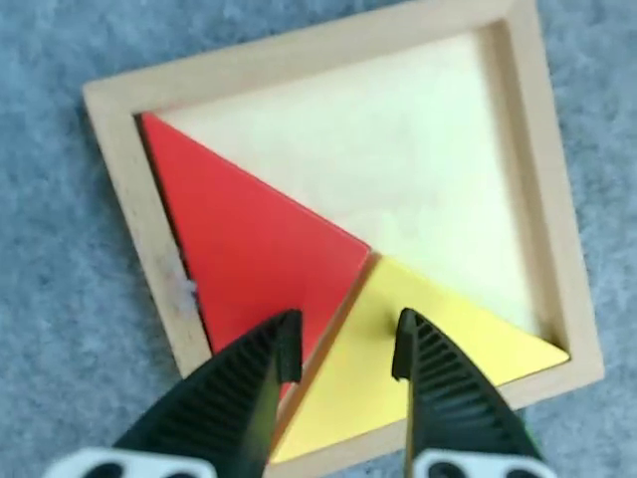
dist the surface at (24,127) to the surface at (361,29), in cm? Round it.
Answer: ~9 cm
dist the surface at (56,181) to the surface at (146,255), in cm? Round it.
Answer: ~3 cm
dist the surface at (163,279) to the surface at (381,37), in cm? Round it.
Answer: ~8 cm
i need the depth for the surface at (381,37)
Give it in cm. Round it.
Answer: ~12 cm
